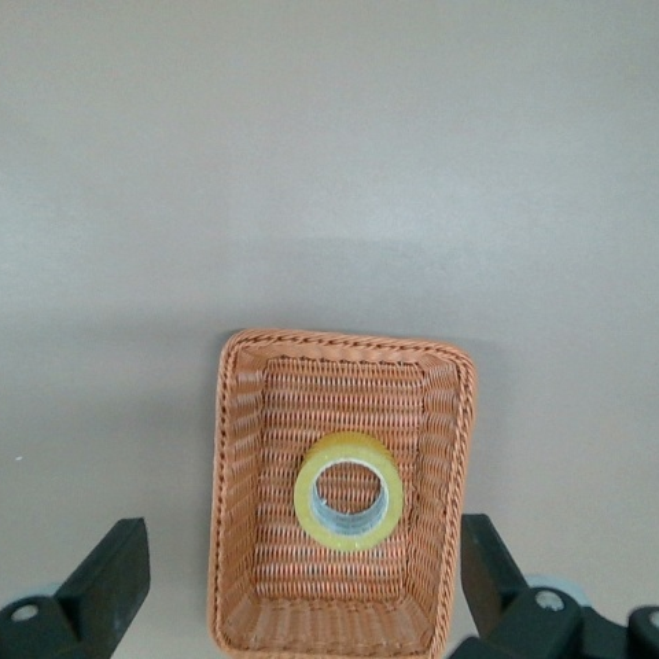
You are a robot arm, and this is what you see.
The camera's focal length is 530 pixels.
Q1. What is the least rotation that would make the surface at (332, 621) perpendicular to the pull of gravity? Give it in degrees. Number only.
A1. 69

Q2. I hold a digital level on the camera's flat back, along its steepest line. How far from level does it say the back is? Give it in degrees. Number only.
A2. 6

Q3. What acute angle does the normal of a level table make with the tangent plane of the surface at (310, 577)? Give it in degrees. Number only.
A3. 89

